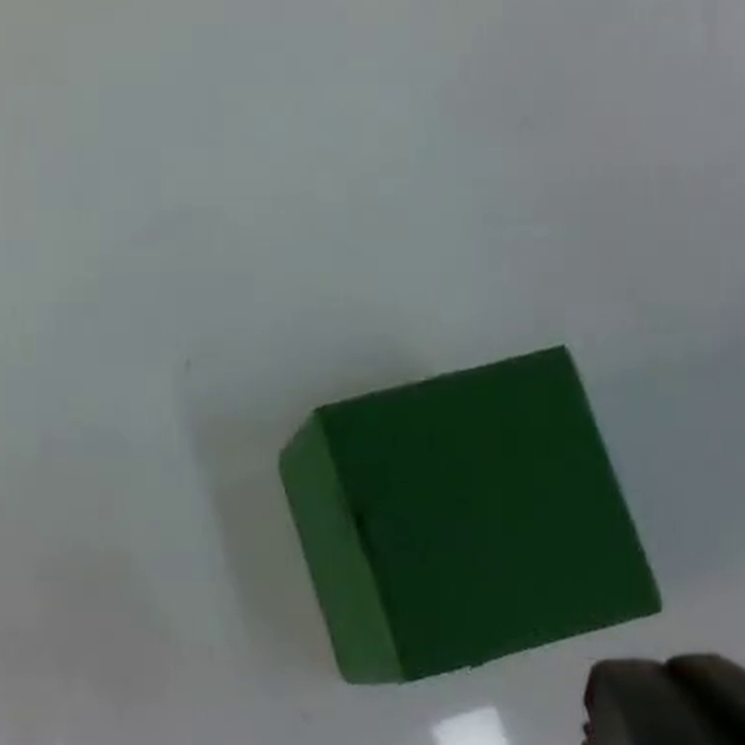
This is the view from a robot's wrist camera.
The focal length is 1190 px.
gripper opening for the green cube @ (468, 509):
6.5cm
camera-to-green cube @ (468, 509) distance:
21.0cm
